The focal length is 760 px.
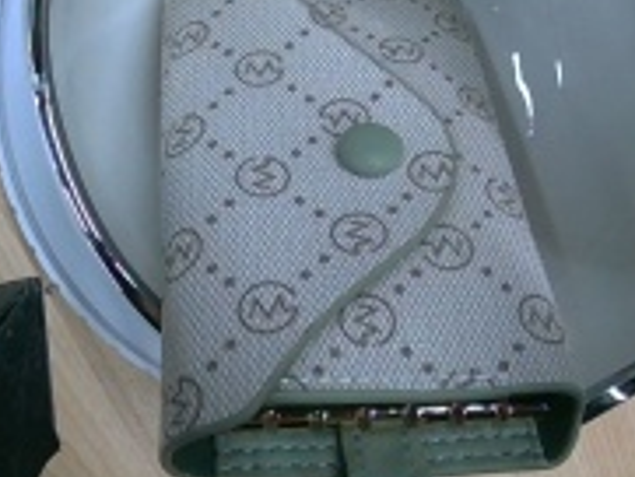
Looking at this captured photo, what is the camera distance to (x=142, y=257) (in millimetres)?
125

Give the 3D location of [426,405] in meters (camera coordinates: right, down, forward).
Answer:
(0.016, 0.025, 0.114)

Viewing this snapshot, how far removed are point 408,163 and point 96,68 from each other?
0.196 feet

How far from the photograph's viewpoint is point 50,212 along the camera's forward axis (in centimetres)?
17.3

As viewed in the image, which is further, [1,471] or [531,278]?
[531,278]

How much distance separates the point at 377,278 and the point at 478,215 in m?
0.02

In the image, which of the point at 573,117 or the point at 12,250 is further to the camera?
the point at 12,250

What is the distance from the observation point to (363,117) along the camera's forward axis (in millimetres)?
127

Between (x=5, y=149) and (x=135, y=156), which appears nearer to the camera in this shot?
(x=135, y=156)

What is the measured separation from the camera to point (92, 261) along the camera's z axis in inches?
6.96

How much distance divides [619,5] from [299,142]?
0.07 metres

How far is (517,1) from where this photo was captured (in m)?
0.16

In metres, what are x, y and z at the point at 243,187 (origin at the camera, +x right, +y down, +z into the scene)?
(-0.011, -0.008, 0.118)

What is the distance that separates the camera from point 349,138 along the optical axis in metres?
0.12

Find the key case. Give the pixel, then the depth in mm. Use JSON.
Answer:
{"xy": [352, 219], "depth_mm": 115}

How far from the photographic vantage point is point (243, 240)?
11.2 cm

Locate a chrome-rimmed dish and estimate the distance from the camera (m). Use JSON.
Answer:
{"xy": [71, 201], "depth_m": 0.120}

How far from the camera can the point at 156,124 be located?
0.466ft

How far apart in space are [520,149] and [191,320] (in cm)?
8.3
